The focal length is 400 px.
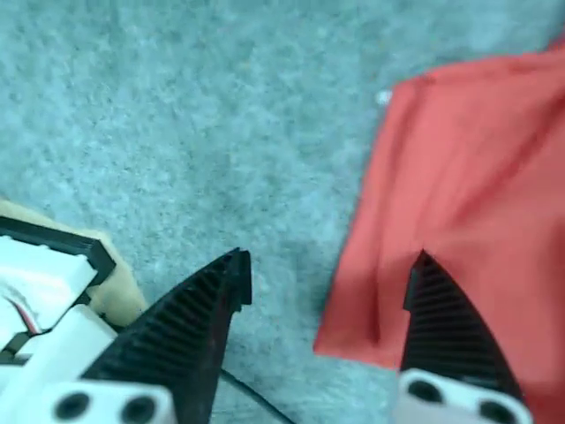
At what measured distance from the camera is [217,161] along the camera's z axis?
129 millimetres

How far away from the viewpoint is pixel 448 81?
0.344 ft

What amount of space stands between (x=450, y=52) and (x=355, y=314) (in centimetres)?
9.4

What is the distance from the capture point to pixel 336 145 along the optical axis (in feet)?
0.39

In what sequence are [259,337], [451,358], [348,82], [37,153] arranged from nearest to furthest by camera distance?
[451,358] → [348,82] → [37,153] → [259,337]

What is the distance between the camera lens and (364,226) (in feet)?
0.43

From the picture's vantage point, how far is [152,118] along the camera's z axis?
0.406 ft

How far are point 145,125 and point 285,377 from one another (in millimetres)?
126

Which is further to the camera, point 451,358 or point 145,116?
point 145,116

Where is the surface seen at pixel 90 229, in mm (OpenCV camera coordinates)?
(-71, 9, 152)

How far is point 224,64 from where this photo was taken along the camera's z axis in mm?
112

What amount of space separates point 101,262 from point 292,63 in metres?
0.10

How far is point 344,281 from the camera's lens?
0.14 metres

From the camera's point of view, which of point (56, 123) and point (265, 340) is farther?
point (265, 340)

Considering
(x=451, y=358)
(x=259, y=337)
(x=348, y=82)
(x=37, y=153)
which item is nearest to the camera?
(x=451, y=358)

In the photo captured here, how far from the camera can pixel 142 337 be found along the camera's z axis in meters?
0.09

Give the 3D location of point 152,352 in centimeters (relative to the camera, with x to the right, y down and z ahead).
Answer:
(-2.7, 3.1, 8.7)

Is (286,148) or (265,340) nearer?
(286,148)

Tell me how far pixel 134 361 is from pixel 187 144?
0.222 feet

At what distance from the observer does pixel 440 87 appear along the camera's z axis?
105mm

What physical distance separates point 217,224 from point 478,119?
8.8 centimetres

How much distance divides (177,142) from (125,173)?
0.077 ft

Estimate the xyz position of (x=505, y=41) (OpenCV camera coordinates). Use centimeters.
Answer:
(5.6, -4.1, 9.9)
